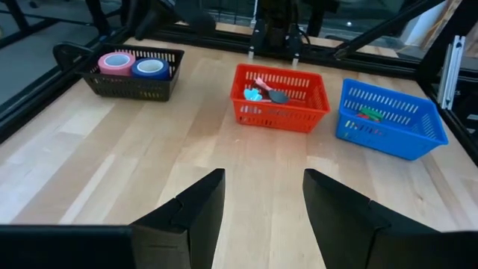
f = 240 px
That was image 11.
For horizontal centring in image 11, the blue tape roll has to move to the right.
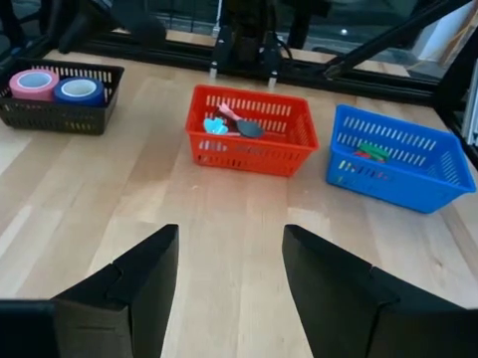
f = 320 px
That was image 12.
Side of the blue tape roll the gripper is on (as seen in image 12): right
